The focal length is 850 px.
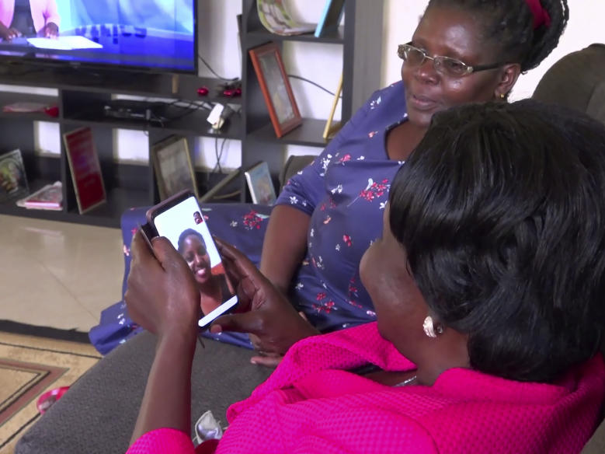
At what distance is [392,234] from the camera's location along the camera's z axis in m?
0.83

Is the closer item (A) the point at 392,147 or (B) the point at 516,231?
(B) the point at 516,231

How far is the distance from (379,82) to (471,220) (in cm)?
266

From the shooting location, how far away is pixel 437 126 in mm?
781

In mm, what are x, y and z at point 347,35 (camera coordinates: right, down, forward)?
(155, -659, 2941)

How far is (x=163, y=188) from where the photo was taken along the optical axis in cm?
335

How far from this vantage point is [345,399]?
797mm

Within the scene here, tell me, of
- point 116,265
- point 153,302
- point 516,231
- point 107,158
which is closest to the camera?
point 516,231

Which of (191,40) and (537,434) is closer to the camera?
(537,434)

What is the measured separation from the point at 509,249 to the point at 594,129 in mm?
145

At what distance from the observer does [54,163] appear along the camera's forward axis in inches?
150

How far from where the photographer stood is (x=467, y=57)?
1.44m

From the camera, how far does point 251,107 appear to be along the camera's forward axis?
3174mm

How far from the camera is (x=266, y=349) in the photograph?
4.93 ft

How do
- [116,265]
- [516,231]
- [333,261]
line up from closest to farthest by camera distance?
[516,231], [333,261], [116,265]

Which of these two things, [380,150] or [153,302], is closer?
[153,302]

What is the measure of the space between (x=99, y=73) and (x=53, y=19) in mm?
275

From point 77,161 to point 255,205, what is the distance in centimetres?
169

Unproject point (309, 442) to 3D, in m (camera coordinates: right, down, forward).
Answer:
(0.01, 0.19, 0.76)

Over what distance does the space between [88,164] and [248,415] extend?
280 cm

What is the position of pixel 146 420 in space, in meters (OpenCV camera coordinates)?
(-0.18, 0.22, 0.99)

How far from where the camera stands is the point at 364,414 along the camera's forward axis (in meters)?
0.74

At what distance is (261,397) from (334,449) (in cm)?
26
